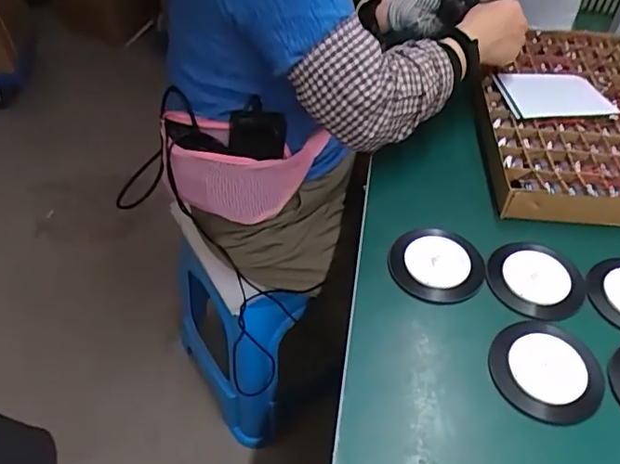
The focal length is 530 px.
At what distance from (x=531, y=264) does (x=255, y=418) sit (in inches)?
30.53

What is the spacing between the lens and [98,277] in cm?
163.4

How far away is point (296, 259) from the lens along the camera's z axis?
812 mm

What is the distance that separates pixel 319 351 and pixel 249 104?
52.4 cm

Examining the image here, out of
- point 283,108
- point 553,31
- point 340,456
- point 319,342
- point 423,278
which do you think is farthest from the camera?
point 319,342

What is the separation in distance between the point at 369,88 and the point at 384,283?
0.216 meters

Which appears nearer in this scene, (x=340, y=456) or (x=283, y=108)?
(x=340, y=456)

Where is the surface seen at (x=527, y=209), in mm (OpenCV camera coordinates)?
(252, -26, 606)

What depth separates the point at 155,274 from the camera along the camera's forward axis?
1.593m

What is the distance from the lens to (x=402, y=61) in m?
0.613

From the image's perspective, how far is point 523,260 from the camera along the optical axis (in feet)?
1.859

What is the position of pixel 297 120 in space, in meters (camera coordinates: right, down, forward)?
(-0.016, -0.152, 0.730)

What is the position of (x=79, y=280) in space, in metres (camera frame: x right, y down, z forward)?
(-0.692, 0.147, 1.655)

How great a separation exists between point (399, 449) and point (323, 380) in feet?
2.166

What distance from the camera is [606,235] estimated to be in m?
0.606

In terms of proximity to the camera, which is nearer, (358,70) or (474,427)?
(474,427)

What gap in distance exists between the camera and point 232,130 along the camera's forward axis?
734mm

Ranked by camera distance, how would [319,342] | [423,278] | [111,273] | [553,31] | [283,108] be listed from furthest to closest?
[111,273], [319,342], [553,31], [283,108], [423,278]

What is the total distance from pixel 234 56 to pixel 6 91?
1851 mm

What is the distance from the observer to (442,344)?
500 millimetres

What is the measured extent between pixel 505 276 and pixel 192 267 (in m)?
0.697

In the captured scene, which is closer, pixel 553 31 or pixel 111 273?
pixel 553 31

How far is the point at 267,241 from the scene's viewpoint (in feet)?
2.669
